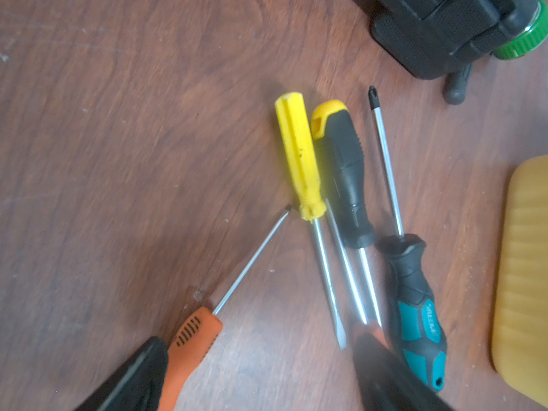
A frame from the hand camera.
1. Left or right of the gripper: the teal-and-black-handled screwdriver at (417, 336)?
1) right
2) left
1)
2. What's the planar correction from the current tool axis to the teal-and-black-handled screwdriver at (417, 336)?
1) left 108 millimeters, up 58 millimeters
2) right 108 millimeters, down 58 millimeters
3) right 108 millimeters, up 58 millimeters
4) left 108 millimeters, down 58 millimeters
2)
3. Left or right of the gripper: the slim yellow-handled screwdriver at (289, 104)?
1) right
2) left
1)
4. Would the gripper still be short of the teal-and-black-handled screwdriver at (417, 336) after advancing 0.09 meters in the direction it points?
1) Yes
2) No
2)
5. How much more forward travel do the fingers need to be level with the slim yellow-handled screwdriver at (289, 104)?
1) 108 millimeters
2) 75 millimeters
2)
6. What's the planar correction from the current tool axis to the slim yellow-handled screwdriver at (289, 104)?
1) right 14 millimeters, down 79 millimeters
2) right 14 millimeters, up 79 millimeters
2)
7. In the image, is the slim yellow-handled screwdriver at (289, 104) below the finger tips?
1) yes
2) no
2)
